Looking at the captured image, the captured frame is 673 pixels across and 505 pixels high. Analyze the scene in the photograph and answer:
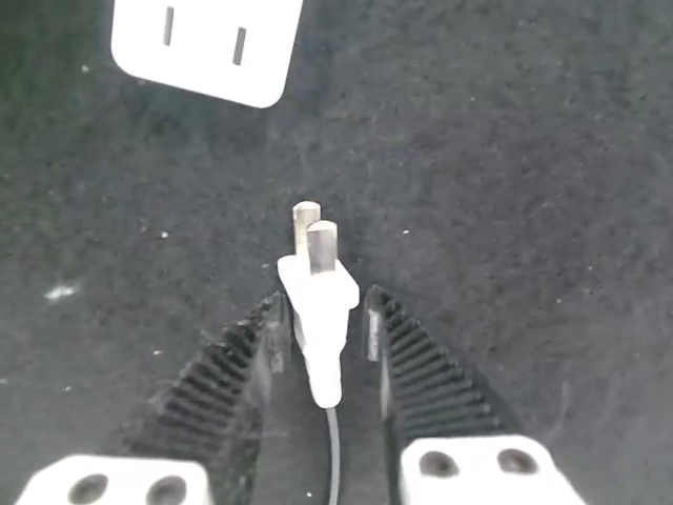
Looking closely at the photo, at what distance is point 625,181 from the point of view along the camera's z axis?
0.417 feet

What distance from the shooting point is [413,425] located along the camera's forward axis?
8.5 cm

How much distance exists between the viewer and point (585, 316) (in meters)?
0.14

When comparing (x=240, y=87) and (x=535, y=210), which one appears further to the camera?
(x=535, y=210)

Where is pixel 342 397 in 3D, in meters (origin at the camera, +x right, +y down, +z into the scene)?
(0.003, 0.044, 0.139)

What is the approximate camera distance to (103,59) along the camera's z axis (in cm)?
9.8

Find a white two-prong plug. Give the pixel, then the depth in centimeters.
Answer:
[319, 295], 11.0 centimeters

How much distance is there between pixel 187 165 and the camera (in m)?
0.11

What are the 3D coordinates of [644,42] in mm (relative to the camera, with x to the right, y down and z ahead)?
(75, -49, 114)

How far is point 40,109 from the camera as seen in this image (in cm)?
10.0

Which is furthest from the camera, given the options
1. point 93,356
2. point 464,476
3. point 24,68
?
point 93,356

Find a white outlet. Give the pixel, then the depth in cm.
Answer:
(205,41), 9.8 cm

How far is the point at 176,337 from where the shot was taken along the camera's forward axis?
124mm

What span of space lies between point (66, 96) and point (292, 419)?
10.1 cm

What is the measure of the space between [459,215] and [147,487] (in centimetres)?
9.1

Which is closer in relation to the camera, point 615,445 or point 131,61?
point 131,61

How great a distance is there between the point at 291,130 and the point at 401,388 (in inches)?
2.39

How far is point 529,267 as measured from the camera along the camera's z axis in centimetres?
13.2

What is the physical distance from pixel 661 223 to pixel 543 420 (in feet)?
0.23
